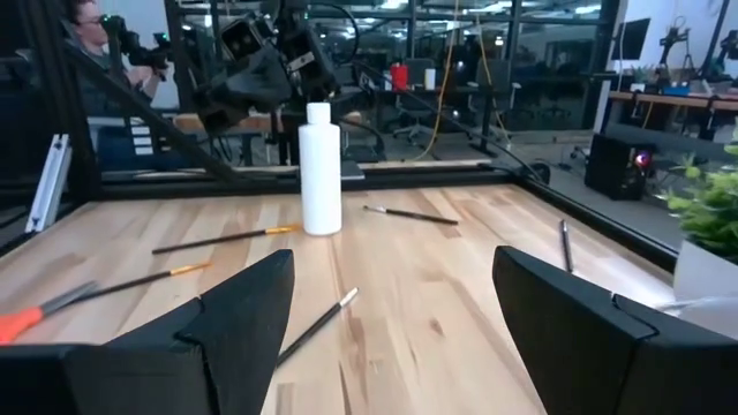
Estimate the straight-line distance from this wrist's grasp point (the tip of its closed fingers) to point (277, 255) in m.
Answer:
0.04

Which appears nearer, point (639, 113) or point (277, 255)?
point (277, 255)

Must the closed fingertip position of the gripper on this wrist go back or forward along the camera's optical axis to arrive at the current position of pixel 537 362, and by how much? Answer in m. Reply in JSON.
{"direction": "back", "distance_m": 0.024}

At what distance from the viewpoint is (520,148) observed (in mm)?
4582

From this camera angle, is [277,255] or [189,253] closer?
[277,255]

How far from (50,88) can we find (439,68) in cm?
432.3

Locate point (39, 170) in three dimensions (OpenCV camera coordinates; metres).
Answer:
(-0.505, -0.052, 0.571)

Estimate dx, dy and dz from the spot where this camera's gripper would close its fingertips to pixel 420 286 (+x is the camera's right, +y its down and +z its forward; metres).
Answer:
(0.041, 0.064, 0.264)

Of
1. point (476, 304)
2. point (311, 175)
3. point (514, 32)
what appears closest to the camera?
point (476, 304)

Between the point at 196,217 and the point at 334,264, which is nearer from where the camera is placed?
the point at 334,264

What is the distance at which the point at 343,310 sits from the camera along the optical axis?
0.33m

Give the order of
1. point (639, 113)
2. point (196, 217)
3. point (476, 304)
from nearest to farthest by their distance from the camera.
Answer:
1. point (476, 304)
2. point (196, 217)
3. point (639, 113)

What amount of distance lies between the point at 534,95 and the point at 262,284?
5.26m

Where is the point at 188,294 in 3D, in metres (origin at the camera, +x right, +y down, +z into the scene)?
(-0.171, 0.086, 0.355)

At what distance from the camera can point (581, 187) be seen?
10.801ft

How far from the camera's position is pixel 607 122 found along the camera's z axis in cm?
349.2

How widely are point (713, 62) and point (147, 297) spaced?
4.14 metres

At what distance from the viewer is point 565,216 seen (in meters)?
0.54

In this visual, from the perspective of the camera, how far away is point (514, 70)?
461.0 cm

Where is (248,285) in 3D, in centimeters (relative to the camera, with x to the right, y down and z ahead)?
(-2.5, 1.7, 8.0)

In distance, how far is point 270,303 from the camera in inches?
3.37

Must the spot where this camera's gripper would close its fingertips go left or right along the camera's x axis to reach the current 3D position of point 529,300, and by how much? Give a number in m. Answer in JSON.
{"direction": "right", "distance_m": 0.028}

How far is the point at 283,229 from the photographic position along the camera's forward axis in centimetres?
49.0

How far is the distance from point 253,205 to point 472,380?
42.4cm

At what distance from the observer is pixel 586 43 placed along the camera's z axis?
4.51 meters

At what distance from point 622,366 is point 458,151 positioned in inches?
184.21

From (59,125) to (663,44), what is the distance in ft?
13.99
